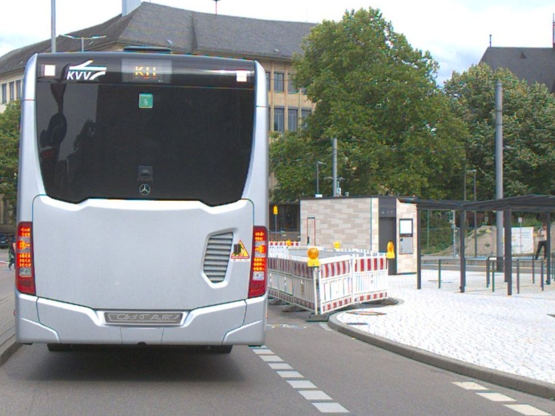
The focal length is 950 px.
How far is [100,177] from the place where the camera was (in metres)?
9.04

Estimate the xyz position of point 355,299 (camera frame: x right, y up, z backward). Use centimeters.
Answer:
(160, -181, -1960)

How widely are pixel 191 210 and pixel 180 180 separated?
1.03ft

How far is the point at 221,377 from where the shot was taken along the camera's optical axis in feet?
32.9

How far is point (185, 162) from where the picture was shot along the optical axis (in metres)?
9.14

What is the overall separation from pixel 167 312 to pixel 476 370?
3.81 meters

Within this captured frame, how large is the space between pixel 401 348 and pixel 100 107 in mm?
5853

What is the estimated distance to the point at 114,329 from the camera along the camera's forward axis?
8.97m

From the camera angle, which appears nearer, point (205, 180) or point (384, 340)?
point (205, 180)

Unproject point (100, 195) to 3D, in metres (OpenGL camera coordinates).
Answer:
(-1.70, 0.12, -9.02)

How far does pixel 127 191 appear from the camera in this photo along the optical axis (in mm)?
9027

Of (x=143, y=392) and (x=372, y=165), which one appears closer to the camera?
(x=143, y=392)

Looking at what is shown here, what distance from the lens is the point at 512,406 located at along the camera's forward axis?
865 centimetres

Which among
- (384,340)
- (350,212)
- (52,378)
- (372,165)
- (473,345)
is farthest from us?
(372,165)

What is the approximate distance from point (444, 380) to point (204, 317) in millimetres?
2893

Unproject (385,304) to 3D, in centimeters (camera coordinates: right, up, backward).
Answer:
(236, -202, -2089)

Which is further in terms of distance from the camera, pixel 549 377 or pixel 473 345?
pixel 473 345

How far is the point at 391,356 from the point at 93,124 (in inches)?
207

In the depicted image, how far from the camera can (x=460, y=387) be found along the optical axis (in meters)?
9.76

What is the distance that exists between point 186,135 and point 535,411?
4.01 metres

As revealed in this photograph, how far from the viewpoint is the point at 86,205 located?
8.99 metres

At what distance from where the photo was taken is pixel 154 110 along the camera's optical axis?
9.13 metres

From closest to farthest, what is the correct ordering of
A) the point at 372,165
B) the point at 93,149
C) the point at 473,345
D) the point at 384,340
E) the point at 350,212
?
1. the point at 93,149
2. the point at 473,345
3. the point at 384,340
4. the point at 350,212
5. the point at 372,165
